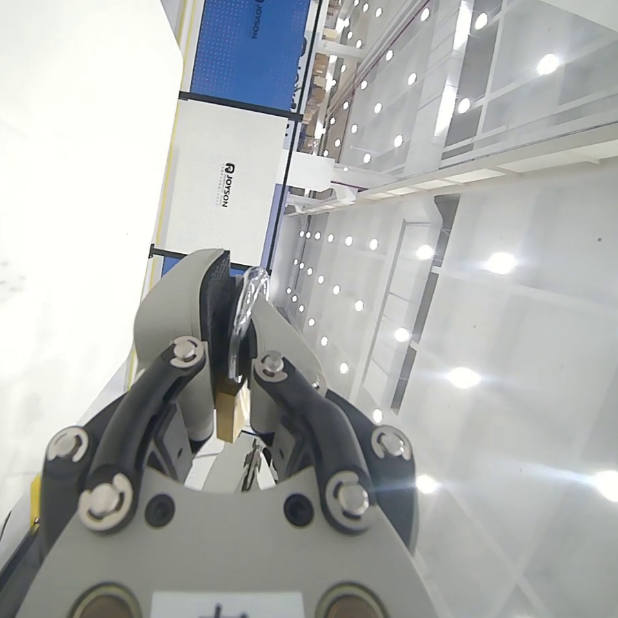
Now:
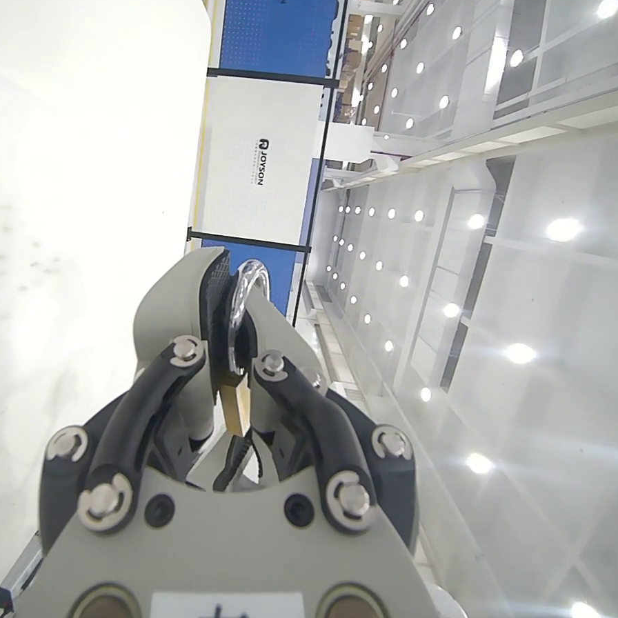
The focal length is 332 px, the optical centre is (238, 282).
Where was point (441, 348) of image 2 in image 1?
[392, 371]
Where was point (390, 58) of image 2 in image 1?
[351, 96]
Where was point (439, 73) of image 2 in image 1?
[394, 114]
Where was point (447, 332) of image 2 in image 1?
[397, 356]
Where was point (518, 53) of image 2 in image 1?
[465, 101]
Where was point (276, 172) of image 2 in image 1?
[241, 196]
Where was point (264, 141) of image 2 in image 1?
[230, 165]
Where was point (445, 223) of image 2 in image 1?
[396, 253]
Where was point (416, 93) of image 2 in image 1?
[374, 131]
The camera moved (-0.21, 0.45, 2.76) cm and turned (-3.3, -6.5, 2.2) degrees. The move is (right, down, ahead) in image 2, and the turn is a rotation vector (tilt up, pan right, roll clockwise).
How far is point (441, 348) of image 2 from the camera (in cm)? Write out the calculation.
Match in image 1: (392, 371)
Lens distortion: small
Without the rotation = (392, 371) rotated by (3.3, 6.5, -2.2) degrees = (441, 349)
Parallax in y = 349 − 348 = 1 px, too small to triangulate
Depth ≈ 522.6 cm
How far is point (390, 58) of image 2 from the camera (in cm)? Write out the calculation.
Match in image 1: (351, 96)
Lens distortion: too large to triangulate
Depth ≈ 659.8 cm
